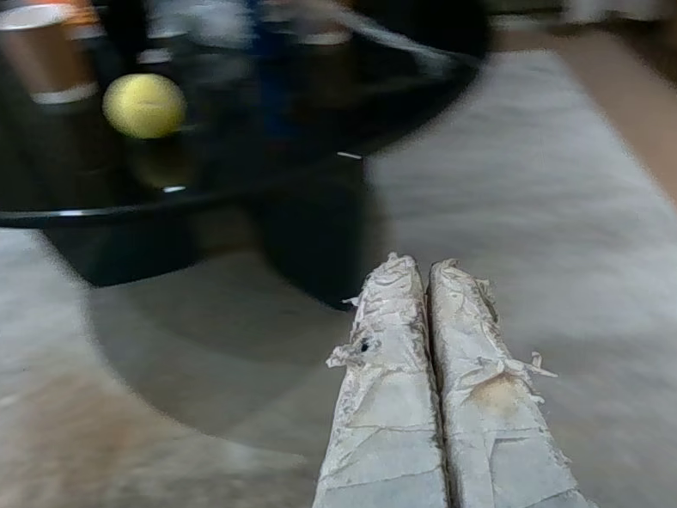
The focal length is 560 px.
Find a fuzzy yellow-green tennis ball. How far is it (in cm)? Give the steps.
Location: (143, 100)
Edge pixels: (144, 74), (144, 138)
Size in the image = 138 - 74 = 64 px
Actual size ~ 6.5 cm
Depth = focal length * actual size / size in the image = 560 * 6.5 / 64 = 56.9 cm
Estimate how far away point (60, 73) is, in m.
0.66
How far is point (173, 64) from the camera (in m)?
0.76
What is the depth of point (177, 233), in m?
1.05
